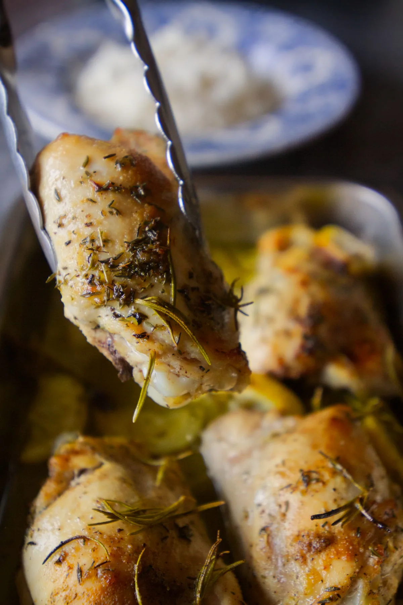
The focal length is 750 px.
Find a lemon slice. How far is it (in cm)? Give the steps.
Pixel: (268, 396)
Edges: (233, 395), (301, 402)
Size in the image = √((301 - 233)² + (402 - 395)²) = 68 px
Actual size ≈ 3.2 cm
Distance from the camera = focal length · actual size / size in the image = 750 · 3.2 / 68 = 35.3 cm
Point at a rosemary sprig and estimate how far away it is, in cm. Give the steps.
Pixel: (147, 512)
Edges: (90, 523), (223, 503)
Size in the image = √((223 - 90)² + (523 - 503)²) = 134 px
Actual size ≈ 5.0 cm
Distance from the camera = focal length · actual size / size in the image = 750 · 5.0 / 134 = 28.0 cm
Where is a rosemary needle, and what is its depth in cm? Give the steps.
Pixel: (174, 316)
Edges: (146, 296), (210, 362)
Size in the image = √((210 - 146)² + (362 - 296)²) = 92 px
Actual size ≈ 3.0 cm
Distance from the camera = focal length · actual size / size in the image = 750 · 3.0 / 92 = 24.5 cm
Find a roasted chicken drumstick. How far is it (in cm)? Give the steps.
Pixel: (137, 269)
Edges: (61, 136), (207, 390)
Size in the image = √((207 - 61)² + (390 - 136)²) = 293 px
Actual size ≈ 10.0 cm
Distance from the camera = focal length · actual size / size in the image = 750 · 10.0 / 293 = 25.6 cm
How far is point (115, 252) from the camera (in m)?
0.253
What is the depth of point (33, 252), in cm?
38.9
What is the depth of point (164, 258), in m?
0.255
